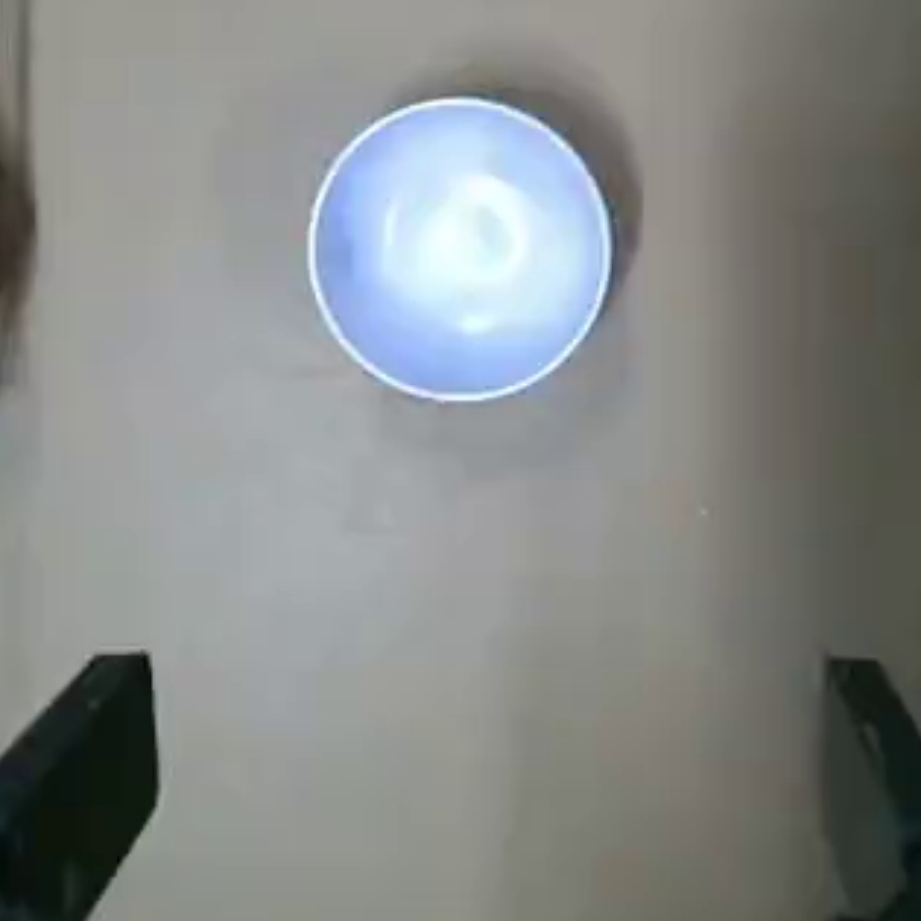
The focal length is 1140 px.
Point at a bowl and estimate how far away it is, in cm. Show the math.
Pixel: (463, 247)
Opposite edges: (459, 97), (459, 399)
Span in pixels = 399 - 97 = 302 px
Real span ~ 13.9 cm
Depth = focal length * real span / span in pixels = 1140 * 13.9 / 302 = 52.5 cm
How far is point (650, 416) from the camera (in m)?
0.56
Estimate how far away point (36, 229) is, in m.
0.56
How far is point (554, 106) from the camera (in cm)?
55.1
